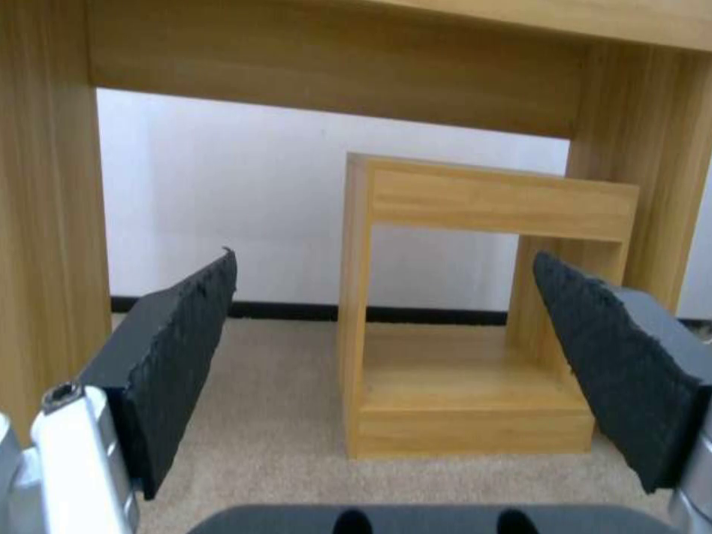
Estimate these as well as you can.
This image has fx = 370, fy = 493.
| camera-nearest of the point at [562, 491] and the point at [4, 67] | The point at [4, 67] |
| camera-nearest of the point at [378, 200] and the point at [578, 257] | The point at [378, 200] |
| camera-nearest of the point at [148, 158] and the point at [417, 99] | The point at [417, 99] |
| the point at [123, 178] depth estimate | 116.1 cm |
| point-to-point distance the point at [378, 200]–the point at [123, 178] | 94.5 cm |
